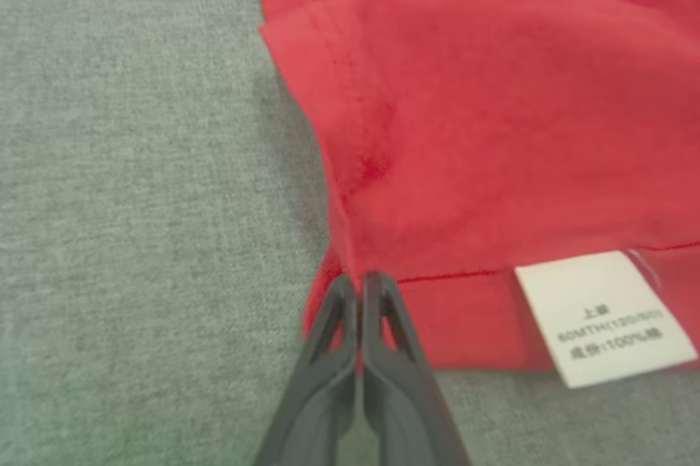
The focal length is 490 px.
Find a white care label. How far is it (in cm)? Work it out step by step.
Location: (615, 336)
Edges: (539, 330), (660, 300)
Size in the image = √((660 - 539)² + (330 - 300)²) = 125 px
Actual size ≈ 2.8 cm
Depth = focal length · actual size / size in the image = 490 · 2.8 / 125 = 11.0 cm
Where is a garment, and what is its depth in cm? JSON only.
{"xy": [669, 76], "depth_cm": 13.0}
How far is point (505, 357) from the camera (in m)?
0.112
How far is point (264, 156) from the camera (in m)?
0.125
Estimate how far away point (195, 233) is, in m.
0.112
